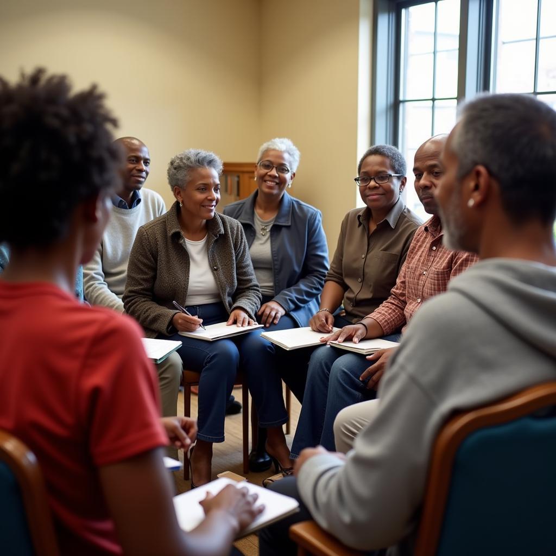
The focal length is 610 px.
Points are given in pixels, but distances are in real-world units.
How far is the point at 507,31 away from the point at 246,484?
10.5 feet

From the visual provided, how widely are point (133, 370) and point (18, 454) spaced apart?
17 cm

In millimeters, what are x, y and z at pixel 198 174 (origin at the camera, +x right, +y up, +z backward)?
(-367, 483, -2844)

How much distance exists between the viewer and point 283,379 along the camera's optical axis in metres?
2.83

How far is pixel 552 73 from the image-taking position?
10.6 ft

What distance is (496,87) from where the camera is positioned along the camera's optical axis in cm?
354

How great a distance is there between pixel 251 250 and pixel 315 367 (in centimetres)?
104

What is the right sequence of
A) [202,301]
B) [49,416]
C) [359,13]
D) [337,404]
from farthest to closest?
[359,13], [202,301], [337,404], [49,416]

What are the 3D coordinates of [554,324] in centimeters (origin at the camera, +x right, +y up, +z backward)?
(43, -7, -94)

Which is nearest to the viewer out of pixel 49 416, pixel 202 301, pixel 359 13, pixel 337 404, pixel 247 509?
pixel 49 416

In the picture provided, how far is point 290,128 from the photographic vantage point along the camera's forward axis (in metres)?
4.80

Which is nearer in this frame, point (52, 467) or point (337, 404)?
point (52, 467)

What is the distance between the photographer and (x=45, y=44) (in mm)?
4188

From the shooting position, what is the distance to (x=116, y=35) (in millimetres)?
4441

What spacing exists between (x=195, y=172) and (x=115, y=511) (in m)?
2.19

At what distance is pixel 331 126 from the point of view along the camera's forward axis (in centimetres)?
435

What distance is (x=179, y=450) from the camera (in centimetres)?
312

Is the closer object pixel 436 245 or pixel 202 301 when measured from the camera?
pixel 436 245

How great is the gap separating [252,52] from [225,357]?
333cm

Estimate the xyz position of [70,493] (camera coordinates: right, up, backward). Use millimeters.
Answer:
(-290, -302, -856)

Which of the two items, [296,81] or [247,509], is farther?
[296,81]

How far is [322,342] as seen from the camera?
8.18 ft

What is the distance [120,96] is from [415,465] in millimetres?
4141
